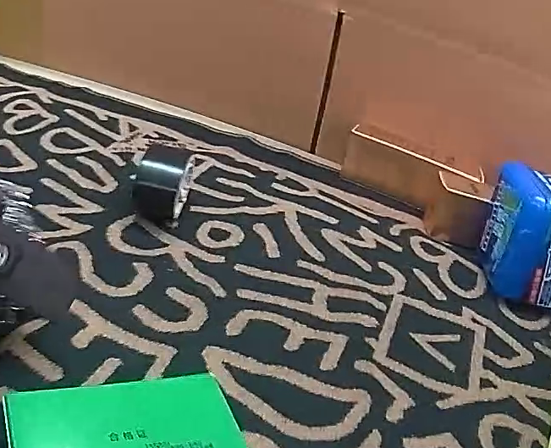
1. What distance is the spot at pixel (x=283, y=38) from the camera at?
About 15.1 inches.
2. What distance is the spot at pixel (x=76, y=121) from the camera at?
About 14.3 inches.
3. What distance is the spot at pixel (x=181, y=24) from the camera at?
About 15.9 inches.
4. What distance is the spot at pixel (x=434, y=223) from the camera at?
About 13.3 inches.
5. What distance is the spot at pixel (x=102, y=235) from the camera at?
About 10.3 inches.
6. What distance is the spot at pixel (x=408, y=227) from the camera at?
About 13.2 inches.
